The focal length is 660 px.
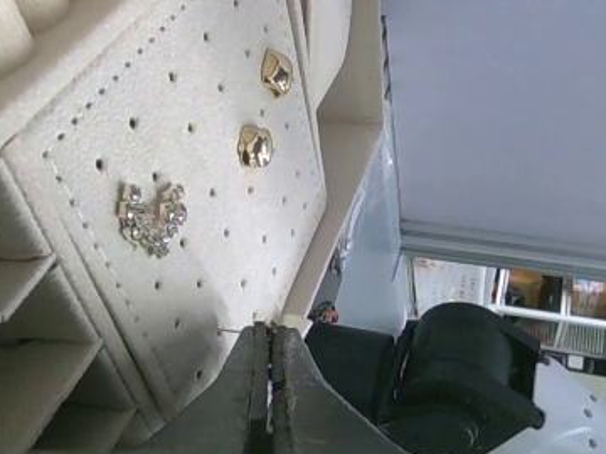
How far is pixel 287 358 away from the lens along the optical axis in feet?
0.386

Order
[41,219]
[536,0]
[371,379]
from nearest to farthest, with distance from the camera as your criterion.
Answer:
[41,219], [371,379], [536,0]

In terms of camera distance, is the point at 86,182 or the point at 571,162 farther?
the point at 571,162

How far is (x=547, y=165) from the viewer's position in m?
0.678

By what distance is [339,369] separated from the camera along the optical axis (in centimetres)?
40.8

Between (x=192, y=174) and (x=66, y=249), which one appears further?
(x=192, y=174)

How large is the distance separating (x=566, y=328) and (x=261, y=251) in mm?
4440

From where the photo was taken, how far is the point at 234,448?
0.258 ft

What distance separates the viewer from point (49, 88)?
0.092 meters

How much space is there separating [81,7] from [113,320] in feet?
0.171

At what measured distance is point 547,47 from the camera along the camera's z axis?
571mm

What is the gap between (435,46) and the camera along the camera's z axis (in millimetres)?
602

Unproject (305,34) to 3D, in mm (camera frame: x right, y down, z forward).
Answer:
(1, -54, 189)

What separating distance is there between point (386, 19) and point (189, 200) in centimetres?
50.0

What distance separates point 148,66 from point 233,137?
0.036 metres

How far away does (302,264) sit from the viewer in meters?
0.204

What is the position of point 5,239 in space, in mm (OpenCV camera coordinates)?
(-43, 2, 94)

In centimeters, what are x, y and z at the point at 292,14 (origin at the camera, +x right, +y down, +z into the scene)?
(-0.3, -5.6, 17.7)

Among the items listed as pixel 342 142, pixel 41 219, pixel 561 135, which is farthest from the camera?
pixel 561 135

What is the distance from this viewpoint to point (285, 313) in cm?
18.9

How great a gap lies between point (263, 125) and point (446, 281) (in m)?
0.779

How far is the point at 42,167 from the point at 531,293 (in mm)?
4722

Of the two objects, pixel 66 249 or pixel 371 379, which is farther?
pixel 371 379
